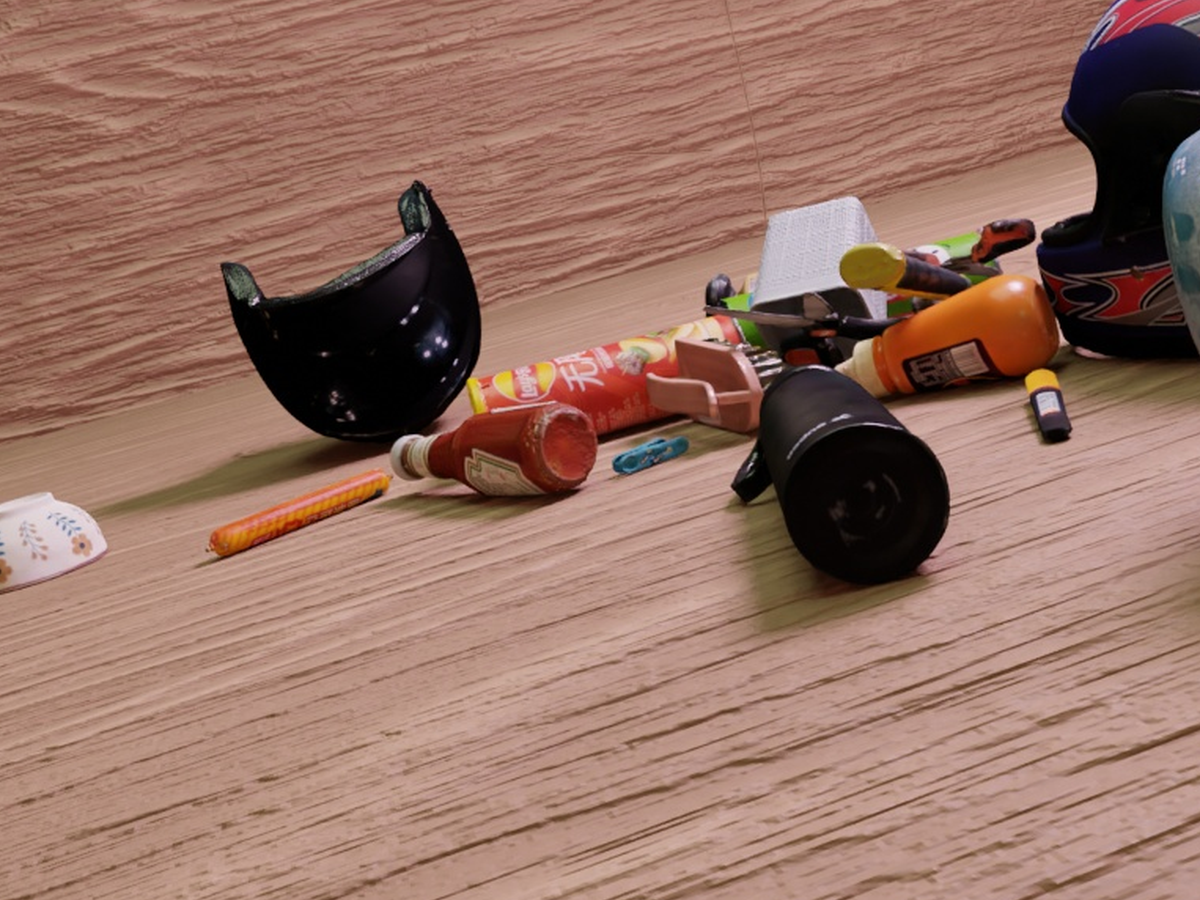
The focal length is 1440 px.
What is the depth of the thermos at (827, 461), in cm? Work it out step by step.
Edges: (762, 396), (932, 551)
Real size across the view: about 11.3 cm
Apparent size = sqrt((932 - 762)^2 + (551 - 396)^2) = 230 px
Distance from the camera = focal length * real size / apparent size = 1440 * 11.3 / 230 = 70.7 cm
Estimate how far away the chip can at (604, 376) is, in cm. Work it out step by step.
Edges: (472, 411), (743, 341)
Real size across the view: about 21.8 cm
Apparent size = sqrt((743 - 472)^2 + (411 - 341)^2) = 280 px
Distance from the camera = focal length * real size / apparent size = 1440 * 21.8 / 280 = 112.1 cm
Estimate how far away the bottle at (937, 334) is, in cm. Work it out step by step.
Edges: (843, 372), (1042, 287)
Real size across the view: about 14.4 cm
Apparent size = sqrt((1042 - 843)^2 + (372 - 287)^2) = 216 px
Distance from the camera = focal length * real size / apparent size = 1440 * 14.4 / 216 = 96.0 cm
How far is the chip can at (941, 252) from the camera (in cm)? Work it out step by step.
Edges: (706, 305), (1031, 241)
Real size across the view: about 28.6 cm
Apparent size = sqrt((1031 - 706)^2 + (305 - 241)^2) = 331 px
Distance from the camera = focal length * real size / apparent size = 1440 * 28.6 / 331 = 124.4 cm
